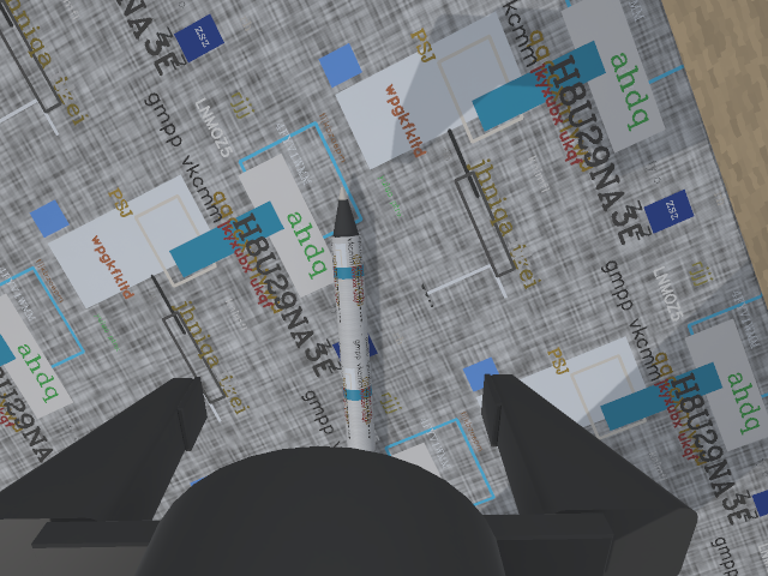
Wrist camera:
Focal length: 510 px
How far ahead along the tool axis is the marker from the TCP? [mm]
79
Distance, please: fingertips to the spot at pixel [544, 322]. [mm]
127
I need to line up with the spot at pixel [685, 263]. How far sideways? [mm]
154 to the right
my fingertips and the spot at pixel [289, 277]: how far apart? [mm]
104
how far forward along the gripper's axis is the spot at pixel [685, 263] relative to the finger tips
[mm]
87
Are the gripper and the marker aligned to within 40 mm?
Yes.
